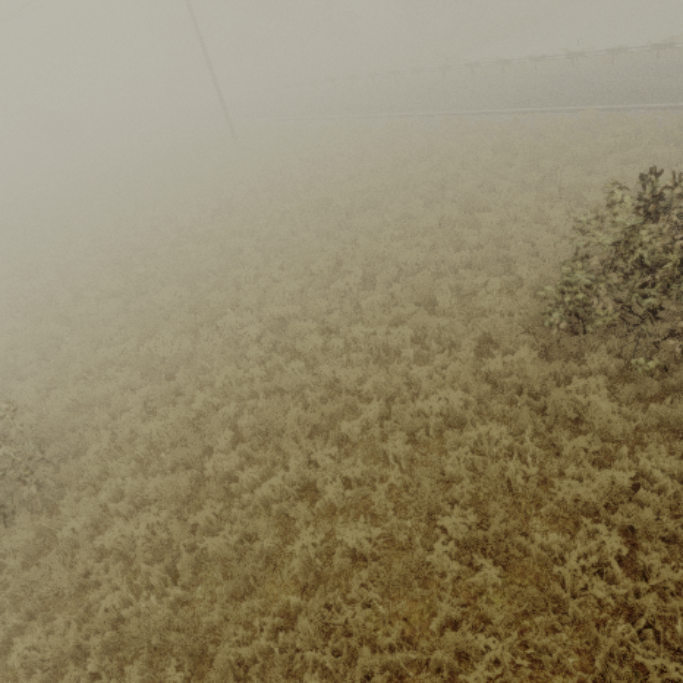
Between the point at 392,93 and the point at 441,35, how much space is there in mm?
22891

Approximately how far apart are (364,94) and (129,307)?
24.4 metres

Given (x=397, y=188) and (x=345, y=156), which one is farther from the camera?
(x=345, y=156)

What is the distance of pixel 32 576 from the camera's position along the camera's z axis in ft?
24.3

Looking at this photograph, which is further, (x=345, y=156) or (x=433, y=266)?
(x=345, y=156)

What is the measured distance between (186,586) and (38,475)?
4.11 metres

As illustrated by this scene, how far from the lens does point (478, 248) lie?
43.6ft

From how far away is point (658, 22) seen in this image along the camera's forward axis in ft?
107

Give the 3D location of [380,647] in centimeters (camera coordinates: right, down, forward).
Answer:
(47, 381, 620)

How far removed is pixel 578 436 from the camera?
805 cm

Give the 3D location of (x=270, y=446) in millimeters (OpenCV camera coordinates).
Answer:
(-1361, 1950, 9012)

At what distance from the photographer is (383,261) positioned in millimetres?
13859

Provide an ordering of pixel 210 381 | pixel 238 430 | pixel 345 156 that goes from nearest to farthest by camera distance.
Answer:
pixel 238 430 < pixel 210 381 < pixel 345 156

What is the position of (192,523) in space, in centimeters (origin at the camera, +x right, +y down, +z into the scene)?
(-258, 311, 824)

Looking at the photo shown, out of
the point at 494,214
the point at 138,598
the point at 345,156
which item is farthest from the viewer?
the point at 345,156

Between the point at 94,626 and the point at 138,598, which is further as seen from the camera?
the point at 138,598

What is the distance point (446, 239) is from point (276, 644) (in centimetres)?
1025

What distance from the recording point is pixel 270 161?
22595mm

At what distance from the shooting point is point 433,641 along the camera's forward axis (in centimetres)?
586

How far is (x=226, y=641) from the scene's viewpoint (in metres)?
6.39
